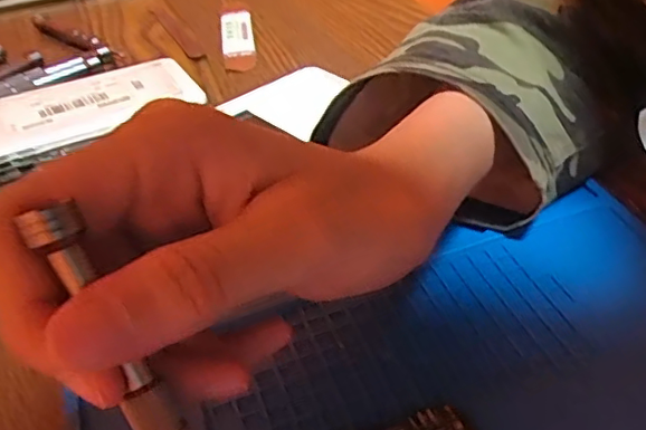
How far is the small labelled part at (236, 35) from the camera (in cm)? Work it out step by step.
Edges: (234, 8), (241, 72)
Actual span ≈ 4.4 cm
Span in pixels = √((241 - 234)² + (72 - 8)²) = 64 px
Focal length ≈ 640 px
Distance = focal length · actual span / span in pixels = 640 · 4.4 / 64 = 44.0 cm
